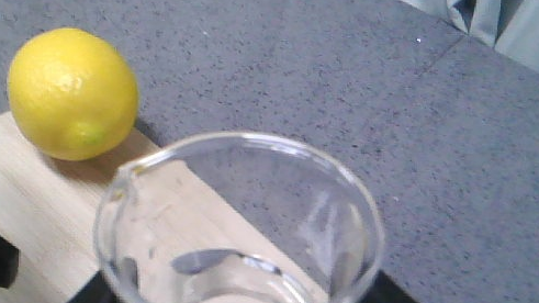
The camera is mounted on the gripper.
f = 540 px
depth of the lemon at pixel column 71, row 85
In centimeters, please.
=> Looks like 25.8 cm.
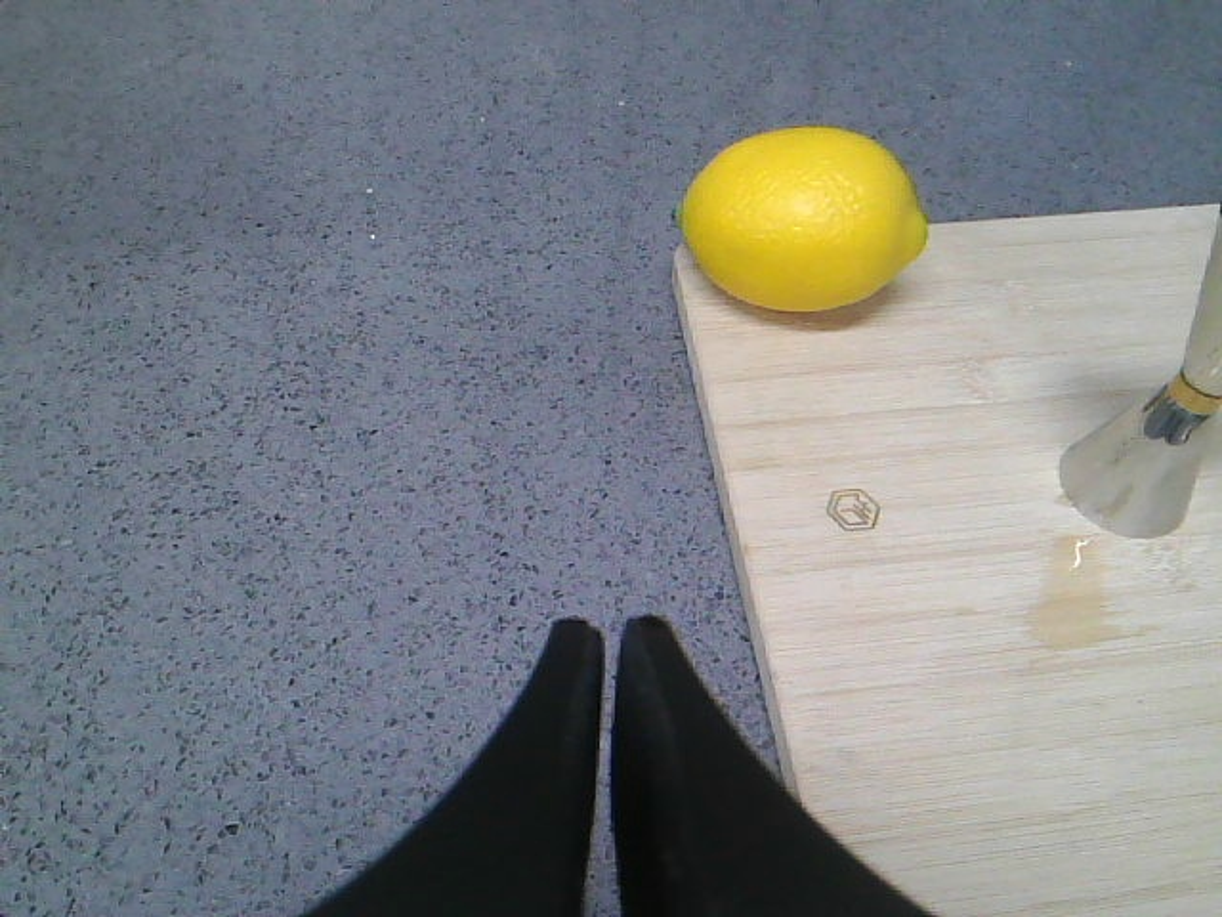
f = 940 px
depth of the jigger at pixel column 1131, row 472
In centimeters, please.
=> Looks like 30.1 cm.
